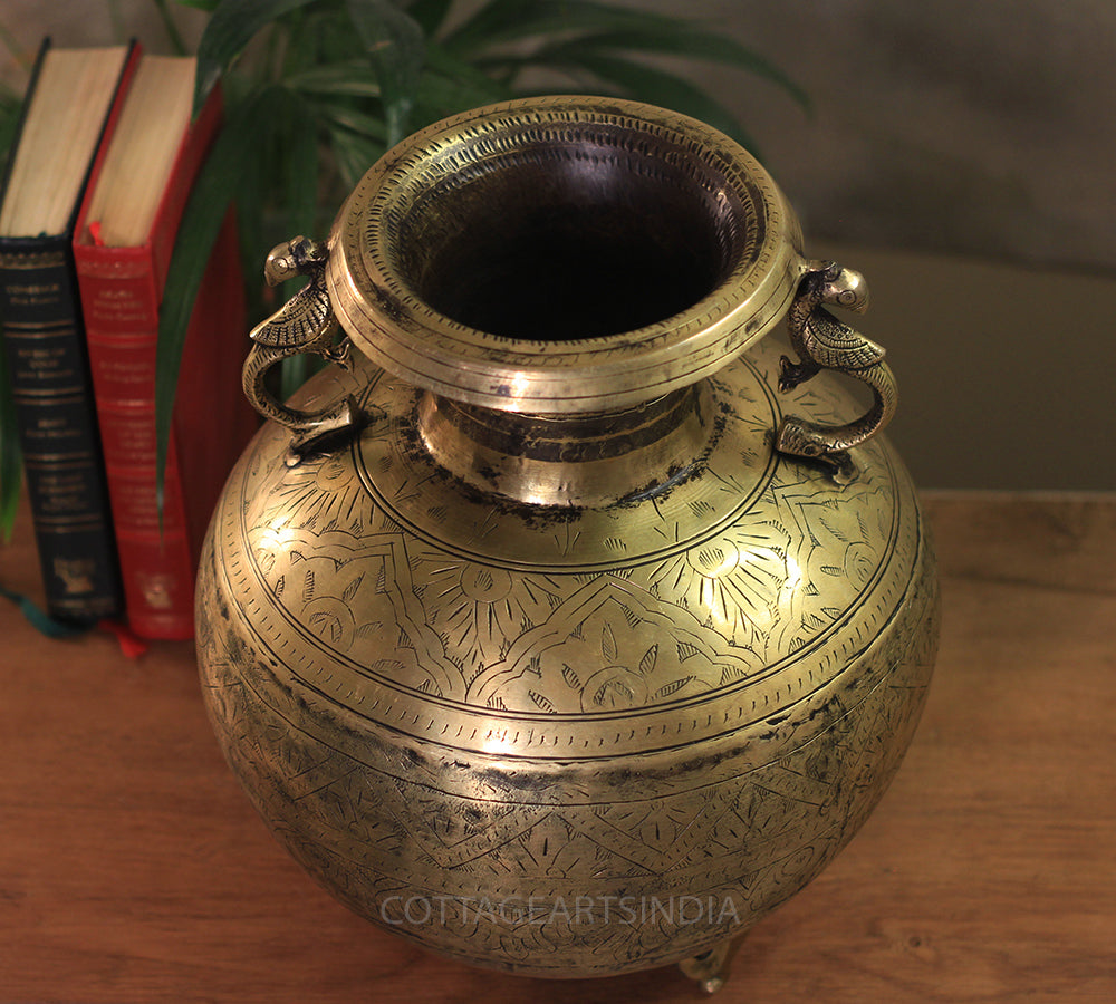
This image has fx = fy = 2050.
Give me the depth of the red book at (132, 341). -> approx. 815 mm
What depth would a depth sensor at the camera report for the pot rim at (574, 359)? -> approx. 574 mm
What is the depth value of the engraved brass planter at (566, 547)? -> approx. 629 mm
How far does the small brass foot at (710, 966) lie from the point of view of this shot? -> approx. 760 mm
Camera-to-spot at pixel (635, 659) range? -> approx. 615 mm
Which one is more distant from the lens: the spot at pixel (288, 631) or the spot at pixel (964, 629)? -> the spot at pixel (964, 629)
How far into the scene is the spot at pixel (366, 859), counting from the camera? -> approx. 645 mm
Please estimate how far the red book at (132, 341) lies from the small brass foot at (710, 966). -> approx. 331 mm
